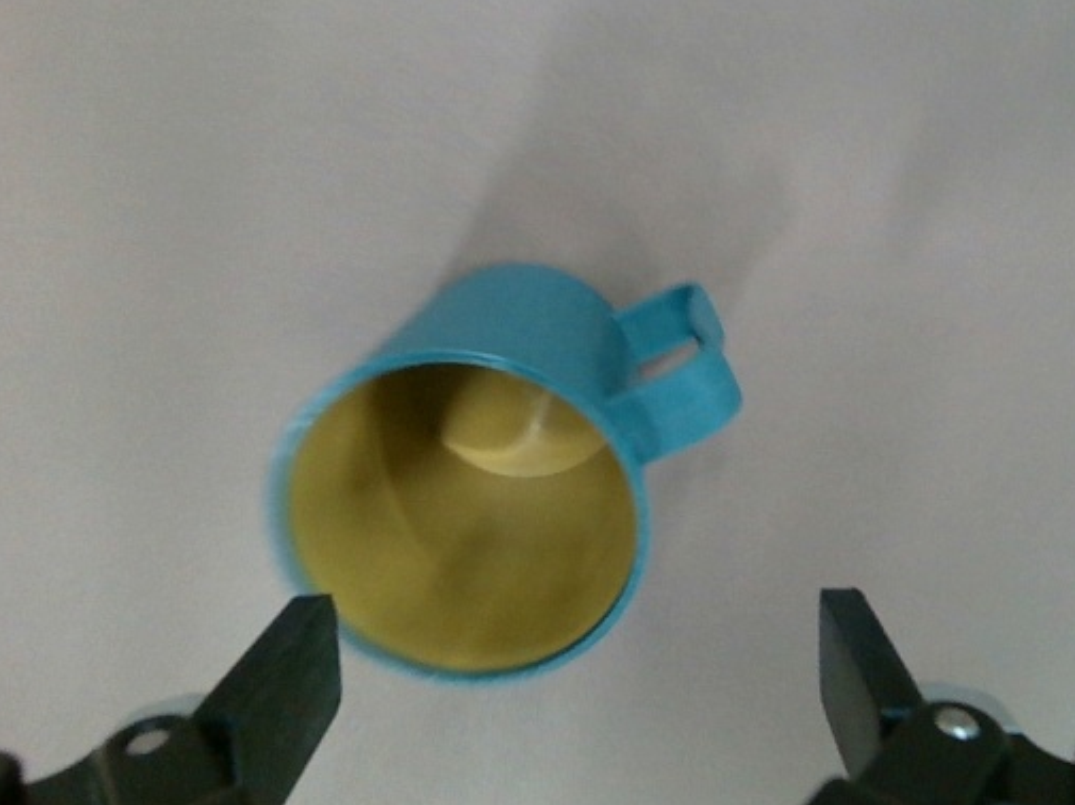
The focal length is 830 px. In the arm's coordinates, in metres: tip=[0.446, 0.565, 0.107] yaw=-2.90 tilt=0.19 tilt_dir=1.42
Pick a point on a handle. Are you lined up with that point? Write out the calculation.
Handle: at (667, 409)
Spot straight below the gripper: (618, 403)
Gap right in the picture ≈ 0.017 m
Gap up in the picture ≈ 0.036 m
Picture right, in the arm's axes = (cos(yaw), sin(yaw)) = (cos(-2.90), sin(-2.90)) = (-0.971, -0.239)
Picture up, in the arm's axes = (-sin(yaw), cos(yaw)) = (0.239, -0.971)
Move = gap right × picture right + gap up × picture up = 0.017 × (-0.971, -0.239) + 0.036 × (0.239, -0.971) = (-0.008, -0.039) m
Goal = tip + move = (0.446, 0.565) + (-0.008, -0.039) = (0.438, 0.526) m
Length of the move = √((-0.008)² + (-0.039)²) = 0.040 m
Lined up (within 0.02 m)? 0.040 ≥ 0.02, so no
